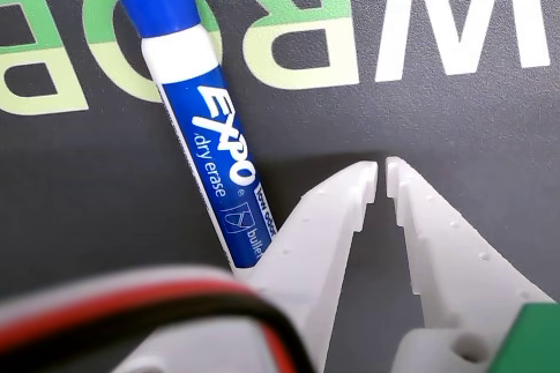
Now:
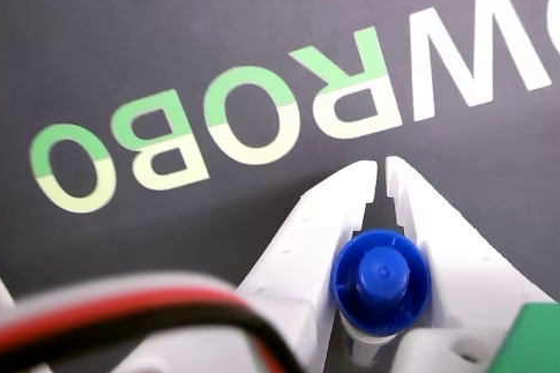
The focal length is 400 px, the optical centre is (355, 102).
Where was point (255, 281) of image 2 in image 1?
on the gripper
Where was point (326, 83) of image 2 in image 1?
[265, 12]
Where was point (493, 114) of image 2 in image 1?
[475, 90]
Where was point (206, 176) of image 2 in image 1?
[83, 106]
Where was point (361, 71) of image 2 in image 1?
[317, 4]
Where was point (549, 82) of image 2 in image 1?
[547, 62]
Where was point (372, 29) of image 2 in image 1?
out of view
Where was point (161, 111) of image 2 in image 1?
[17, 9]
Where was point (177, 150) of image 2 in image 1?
[42, 67]
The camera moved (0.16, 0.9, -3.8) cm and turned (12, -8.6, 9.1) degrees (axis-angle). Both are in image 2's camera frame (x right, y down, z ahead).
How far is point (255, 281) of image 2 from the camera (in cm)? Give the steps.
Same point in image 1: it moves with the camera, so can't triangulate
Estimated depth ≈ 7.7 cm
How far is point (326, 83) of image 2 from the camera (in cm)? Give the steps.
Same point in image 1: (265, 12)
Lens distortion: small
Without the rotation = (265, 12) rotated by (-12, 8.6, -9.1) degrees = (322, 108)
Parallax in y = 108 − 83 = 25 px
Pixels from centre = 108 − 102 = 6 px
Depth = (focal length × move down − pixels from centre × move ahead) ÷ parallax = (400 × 0.9 − 6 × (-3.8)) ÷ 25 = (360 − (-22.8)) ÷ 25 = 382.8 ÷ 25 = 15.3 cm
